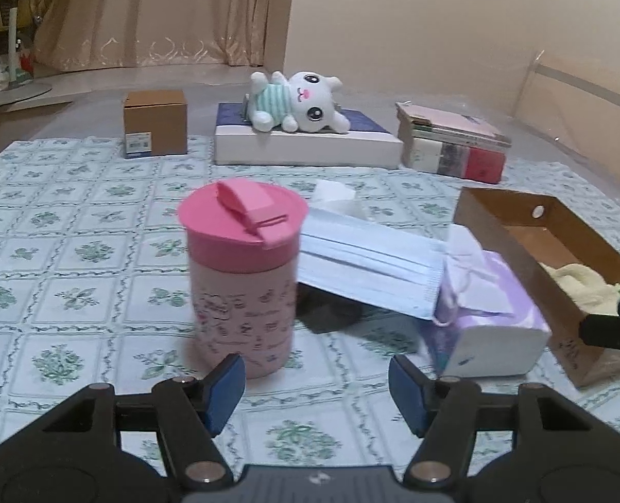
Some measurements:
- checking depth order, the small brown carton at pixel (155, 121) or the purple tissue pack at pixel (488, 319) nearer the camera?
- The purple tissue pack.
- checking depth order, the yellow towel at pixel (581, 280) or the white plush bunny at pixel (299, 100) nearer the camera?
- The yellow towel.
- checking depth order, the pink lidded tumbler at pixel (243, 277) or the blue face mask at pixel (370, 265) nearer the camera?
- The pink lidded tumbler.
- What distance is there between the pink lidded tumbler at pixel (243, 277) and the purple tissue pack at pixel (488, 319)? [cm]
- 19.6 centimeters.
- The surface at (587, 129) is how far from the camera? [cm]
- 130.0 centimeters.
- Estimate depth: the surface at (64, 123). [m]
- 0.825 meters.
